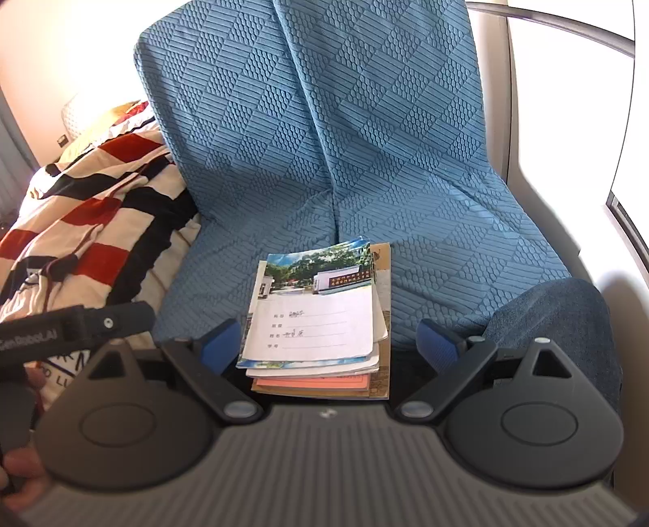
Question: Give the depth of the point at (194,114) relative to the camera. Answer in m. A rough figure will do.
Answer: From where the picture was taken, the point at (194,114) is about 0.54 meters away.

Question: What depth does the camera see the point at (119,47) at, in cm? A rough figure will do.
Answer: The point at (119,47) has a depth from the camera of 114 centimeters.

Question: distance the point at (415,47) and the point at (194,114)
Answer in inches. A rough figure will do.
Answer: distance from the point at (415,47) to the point at (194,114) is roughly 18 inches

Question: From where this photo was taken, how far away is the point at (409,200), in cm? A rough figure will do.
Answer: The z-distance from the camera to the point at (409,200) is 57 centimeters.

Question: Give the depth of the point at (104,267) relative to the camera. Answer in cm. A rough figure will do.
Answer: The camera sees the point at (104,267) at a depth of 48 centimeters.

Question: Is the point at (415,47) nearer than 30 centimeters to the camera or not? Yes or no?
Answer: No

